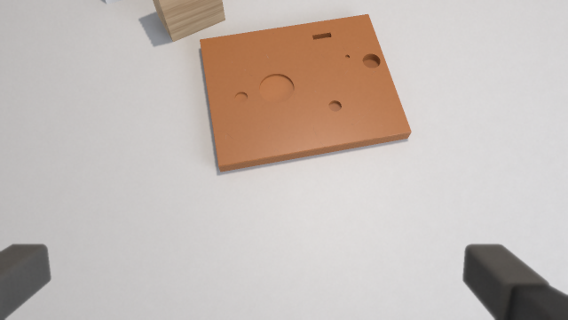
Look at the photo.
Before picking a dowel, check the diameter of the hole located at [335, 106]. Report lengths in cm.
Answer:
1.3
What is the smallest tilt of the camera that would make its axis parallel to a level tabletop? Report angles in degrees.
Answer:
65
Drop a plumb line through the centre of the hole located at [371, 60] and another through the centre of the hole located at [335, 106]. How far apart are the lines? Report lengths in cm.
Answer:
7.0
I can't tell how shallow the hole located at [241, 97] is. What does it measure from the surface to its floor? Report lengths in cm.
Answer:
0.3
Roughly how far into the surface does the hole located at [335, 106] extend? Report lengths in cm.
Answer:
0.5
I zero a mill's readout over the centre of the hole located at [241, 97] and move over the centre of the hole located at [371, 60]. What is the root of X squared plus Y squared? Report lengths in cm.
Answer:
14.5
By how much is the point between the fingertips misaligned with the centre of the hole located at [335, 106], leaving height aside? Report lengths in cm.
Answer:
21.7
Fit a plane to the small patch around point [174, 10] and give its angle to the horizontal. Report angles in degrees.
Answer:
90
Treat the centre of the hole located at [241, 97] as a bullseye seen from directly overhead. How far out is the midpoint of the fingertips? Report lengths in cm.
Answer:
22.1
